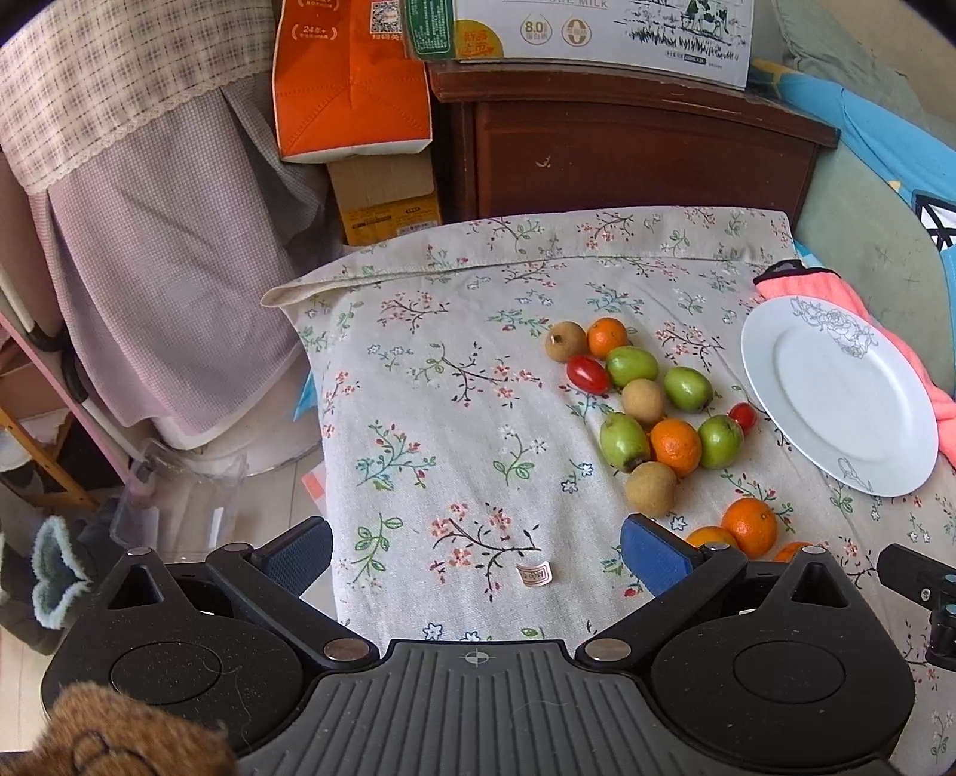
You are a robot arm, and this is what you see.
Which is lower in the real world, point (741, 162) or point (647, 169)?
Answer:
point (647, 169)
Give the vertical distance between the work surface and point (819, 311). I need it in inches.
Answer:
about 0.8 in
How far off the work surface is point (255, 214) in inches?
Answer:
about 2.1 in
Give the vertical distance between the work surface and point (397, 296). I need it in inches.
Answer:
about 0.0 in
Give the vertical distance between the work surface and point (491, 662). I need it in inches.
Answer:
about 5.8 in
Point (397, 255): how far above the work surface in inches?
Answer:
about 0.7 in
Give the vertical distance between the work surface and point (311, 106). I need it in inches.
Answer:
about 5.9 in
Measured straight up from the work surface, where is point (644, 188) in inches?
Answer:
about 1.9 in
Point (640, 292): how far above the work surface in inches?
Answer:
about 0.0 in
